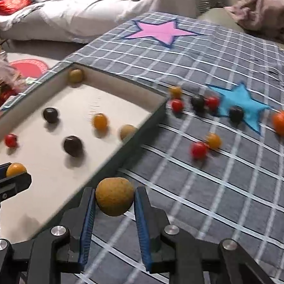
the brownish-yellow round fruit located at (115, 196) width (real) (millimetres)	23
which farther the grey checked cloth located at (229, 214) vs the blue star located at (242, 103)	blue star
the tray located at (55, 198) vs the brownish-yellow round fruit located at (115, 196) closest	brownish-yellow round fruit
